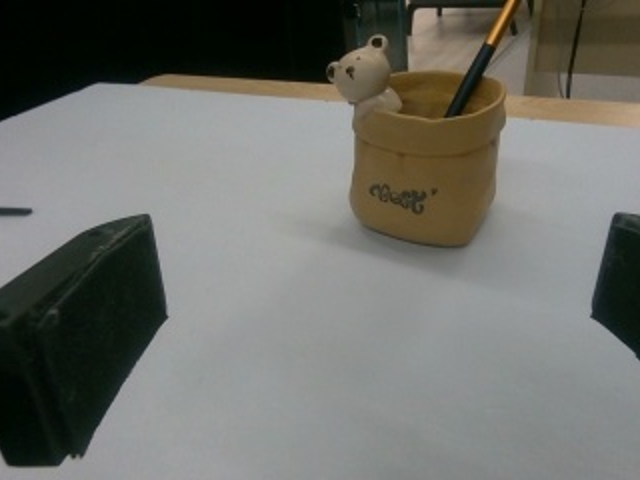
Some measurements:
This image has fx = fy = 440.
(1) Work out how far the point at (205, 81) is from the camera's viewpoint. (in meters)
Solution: 0.652 meters.
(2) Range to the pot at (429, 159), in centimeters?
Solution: 20.6 centimeters.
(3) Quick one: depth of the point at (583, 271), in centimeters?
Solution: 20.5 centimeters.
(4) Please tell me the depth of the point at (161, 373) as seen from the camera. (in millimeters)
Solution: 204 millimeters.
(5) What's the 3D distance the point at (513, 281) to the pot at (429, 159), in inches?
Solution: 2.9 inches.
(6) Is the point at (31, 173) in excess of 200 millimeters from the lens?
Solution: Yes.
